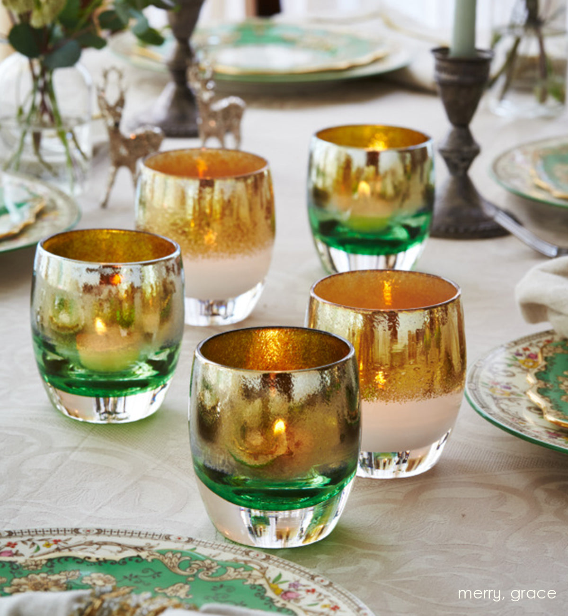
Behind the metal candlestick holder @ [461, 147], at a greater camera distance, sits the green rimmed dinner plate @ [275, 55], by 368 mm.
Measured point to point, the hand-blown glass votive cup @ [274, 432] and the metal candlestick holder @ [461, 147] are 425 mm apart.
Of the hand-blown glass votive cup @ [274, 432] and the small silver deer figurine @ [120, 140], the one sitting further away is the small silver deer figurine.
The point at [214, 412] is at a depth of 640 mm.
The estimated depth of the point at [376, 62] from the camera is 1369 mm.
Measured point to point, the green rimmed dinner plate @ [275, 55] and the small silver deer figurine @ [120, 140] are 371 mm apart.
